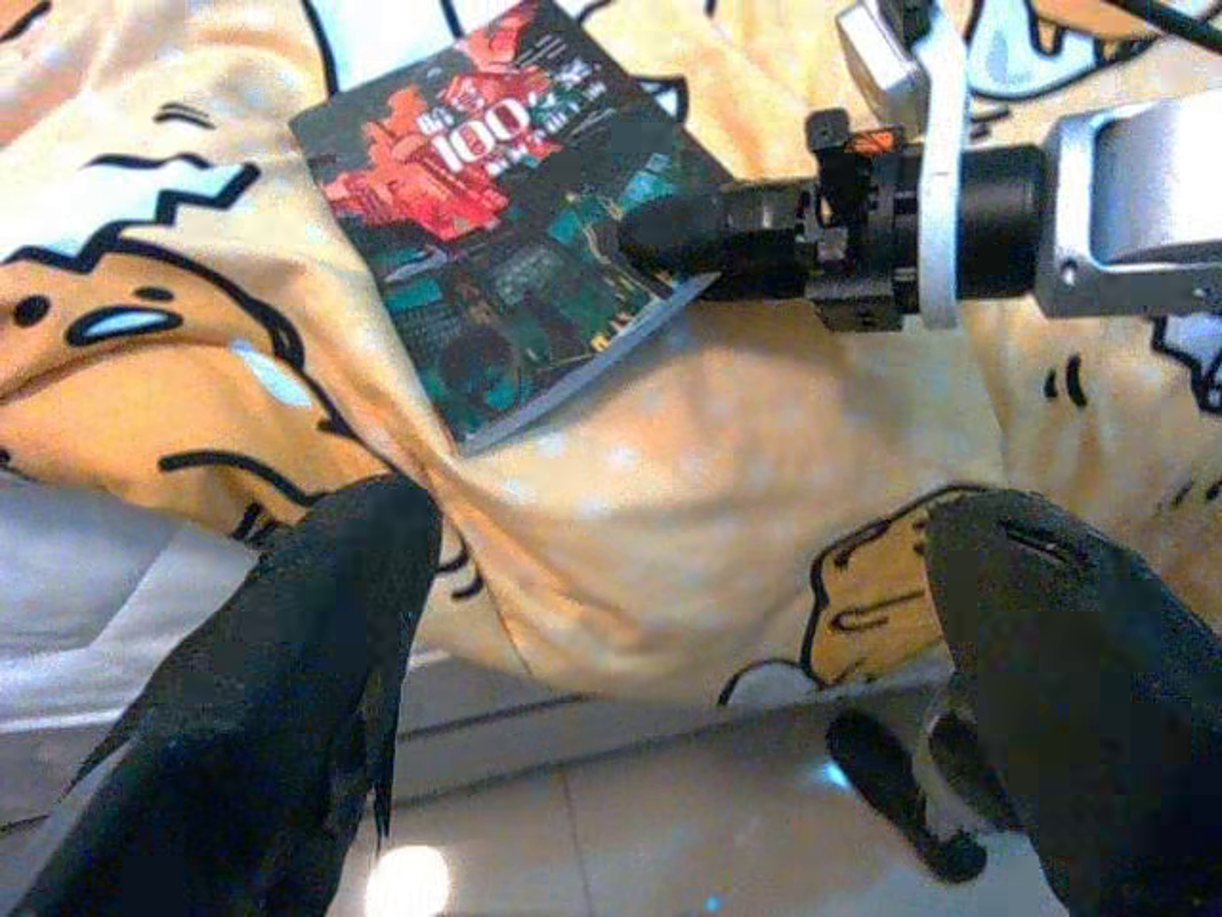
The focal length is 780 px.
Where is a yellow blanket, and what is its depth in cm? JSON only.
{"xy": [711, 520], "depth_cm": 31.5}
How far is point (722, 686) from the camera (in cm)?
39.0
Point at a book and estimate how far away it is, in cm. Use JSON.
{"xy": [482, 170], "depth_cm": 33.6}
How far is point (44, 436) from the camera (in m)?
0.249
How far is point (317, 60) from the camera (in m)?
0.363
